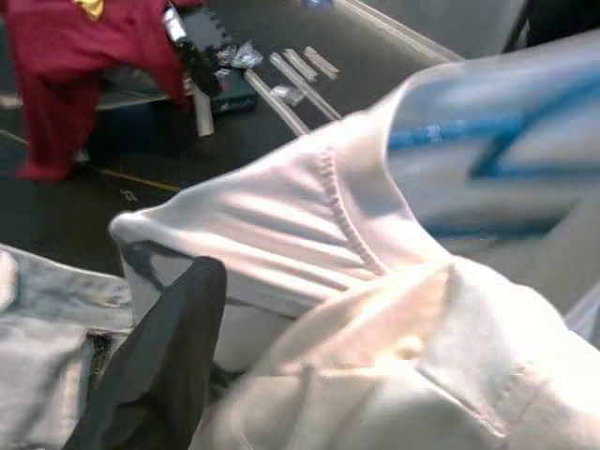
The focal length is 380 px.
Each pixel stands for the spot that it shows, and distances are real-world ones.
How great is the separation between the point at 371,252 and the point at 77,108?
1.032m

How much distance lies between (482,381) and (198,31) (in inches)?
44.96

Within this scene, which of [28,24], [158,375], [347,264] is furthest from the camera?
[28,24]

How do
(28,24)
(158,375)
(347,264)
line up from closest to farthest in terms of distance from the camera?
(158,375) < (347,264) < (28,24)

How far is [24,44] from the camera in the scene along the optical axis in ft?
2.885

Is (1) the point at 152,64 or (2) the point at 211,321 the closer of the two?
(2) the point at 211,321

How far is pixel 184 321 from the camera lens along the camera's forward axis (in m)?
0.079

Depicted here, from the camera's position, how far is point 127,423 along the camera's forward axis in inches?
2.71

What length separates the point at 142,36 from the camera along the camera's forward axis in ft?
3.079

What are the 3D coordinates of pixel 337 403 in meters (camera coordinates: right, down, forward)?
(0.011, 0.053, 0.110)

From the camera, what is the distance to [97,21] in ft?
3.091

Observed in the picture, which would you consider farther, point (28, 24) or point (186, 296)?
point (28, 24)

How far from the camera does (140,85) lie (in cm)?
110.8

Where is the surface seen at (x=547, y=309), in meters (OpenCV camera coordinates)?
(0.061, 0.021, 0.092)

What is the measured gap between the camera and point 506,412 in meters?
0.077

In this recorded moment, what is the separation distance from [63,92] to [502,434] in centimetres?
109.0

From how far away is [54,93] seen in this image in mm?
906

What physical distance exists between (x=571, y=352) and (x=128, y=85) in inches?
49.06

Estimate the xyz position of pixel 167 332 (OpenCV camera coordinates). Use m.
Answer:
(-0.026, 0.022, 0.075)

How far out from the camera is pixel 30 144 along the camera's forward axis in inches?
41.45

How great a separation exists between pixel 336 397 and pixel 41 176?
4.185 ft

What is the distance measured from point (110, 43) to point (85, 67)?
0.090 metres

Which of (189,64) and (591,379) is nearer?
(591,379)
